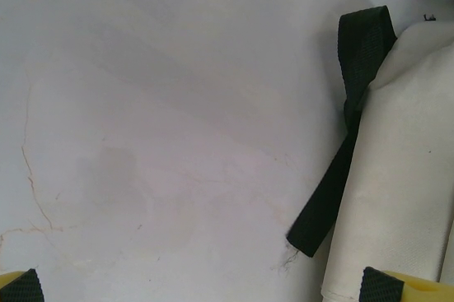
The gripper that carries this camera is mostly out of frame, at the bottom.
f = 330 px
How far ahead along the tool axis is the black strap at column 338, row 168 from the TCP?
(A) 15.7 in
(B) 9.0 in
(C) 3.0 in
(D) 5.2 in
(D)
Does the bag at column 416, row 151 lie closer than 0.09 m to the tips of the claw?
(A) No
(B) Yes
(A)
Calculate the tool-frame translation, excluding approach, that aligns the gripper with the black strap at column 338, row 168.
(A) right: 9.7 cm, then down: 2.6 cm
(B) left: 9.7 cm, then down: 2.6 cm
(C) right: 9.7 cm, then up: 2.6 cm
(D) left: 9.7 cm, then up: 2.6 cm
(A)
